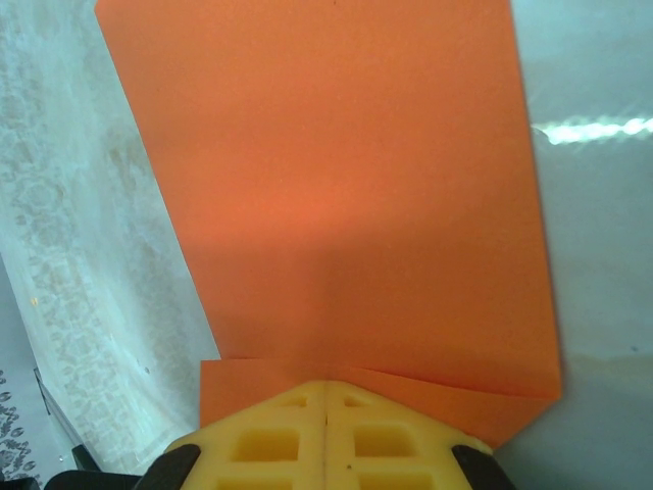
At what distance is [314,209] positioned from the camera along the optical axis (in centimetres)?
8.2

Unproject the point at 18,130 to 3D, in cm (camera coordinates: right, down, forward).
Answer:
(-19.0, -7.3, 24.4)

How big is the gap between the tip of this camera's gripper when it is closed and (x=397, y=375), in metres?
0.022

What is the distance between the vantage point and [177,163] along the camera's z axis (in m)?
0.115

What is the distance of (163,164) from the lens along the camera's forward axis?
121mm

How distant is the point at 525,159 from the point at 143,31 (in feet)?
0.349

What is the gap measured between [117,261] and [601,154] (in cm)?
18.2

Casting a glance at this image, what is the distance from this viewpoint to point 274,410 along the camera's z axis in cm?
7.5

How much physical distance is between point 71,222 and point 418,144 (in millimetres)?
215

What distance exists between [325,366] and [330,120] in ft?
0.179

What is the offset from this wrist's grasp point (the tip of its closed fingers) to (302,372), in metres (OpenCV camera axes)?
(-0.007, -0.005, 0.007)

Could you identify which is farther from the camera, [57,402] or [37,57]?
[57,402]

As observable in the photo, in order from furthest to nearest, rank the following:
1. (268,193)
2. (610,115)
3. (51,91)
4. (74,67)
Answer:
(51,91) > (74,67) > (268,193) > (610,115)

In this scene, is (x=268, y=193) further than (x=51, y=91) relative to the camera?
No

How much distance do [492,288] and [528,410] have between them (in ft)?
0.065

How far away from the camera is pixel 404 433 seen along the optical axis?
6.9cm

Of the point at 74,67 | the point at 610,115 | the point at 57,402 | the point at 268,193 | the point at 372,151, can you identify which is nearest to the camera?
the point at 610,115

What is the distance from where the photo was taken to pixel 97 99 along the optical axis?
14.6cm

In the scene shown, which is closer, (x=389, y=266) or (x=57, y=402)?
(x=389, y=266)

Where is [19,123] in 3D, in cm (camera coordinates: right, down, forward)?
(-18.4, -7.6, 23.7)

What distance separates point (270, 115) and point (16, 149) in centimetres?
26.8

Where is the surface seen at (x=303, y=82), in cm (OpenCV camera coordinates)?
(-0.4, -3.1, 7.5)

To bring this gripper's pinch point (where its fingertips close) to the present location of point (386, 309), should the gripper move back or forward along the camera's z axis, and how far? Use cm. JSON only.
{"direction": "back", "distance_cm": 1.7}

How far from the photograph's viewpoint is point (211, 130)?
99 mm

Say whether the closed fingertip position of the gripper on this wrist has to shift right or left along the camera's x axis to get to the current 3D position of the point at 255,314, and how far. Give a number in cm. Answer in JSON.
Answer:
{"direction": "left", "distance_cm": 2.0}

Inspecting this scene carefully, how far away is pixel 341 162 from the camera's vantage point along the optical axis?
0.242 feet

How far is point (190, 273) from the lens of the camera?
0.427 ft
